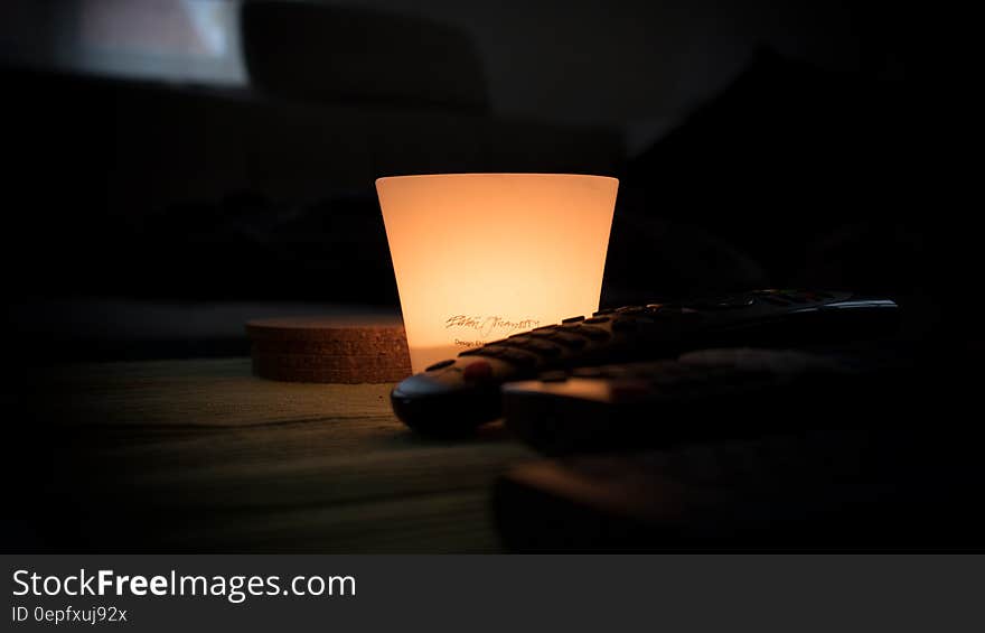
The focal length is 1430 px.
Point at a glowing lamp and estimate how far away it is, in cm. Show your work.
Position in the image: (493, 254)
Edges: (396, 279), (611, 223)
Size in pixels = sqrt((611 - 396)**2 + (279 - 223)**2) = 222 px
Actual size ~ 8.3 cm
Distance = focal length * actual size / size in pixels = 1430 * 8.3 / 222 = 53.5 cm
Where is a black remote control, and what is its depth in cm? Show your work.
Position in the image: (628, 340)
Edges: (391, 398), (888, 299)
Size in pixels = sqrt((888 - 391)**2 + (398 - 299)**2) = 507 px
Actual size ~ 17.5 cm
Distance = focal length * actual size / size in pixels = 1430 * 17.5 / 507 = 49.4 cm
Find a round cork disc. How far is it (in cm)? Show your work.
Position in the image: (330, 348)
Edges: (251, 346), (409, 353)
Size in pixels = sqrt((409 - 251)**2 + (353 - 346)**2) = 158 px
Actual size ~ 6.7 cm
Distance = focal length * actual size / size in pixels = 1430 * 6.7 / 158 = 60.6 cm
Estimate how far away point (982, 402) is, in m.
0.416
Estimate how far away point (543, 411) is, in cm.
40.8
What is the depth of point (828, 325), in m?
0.543
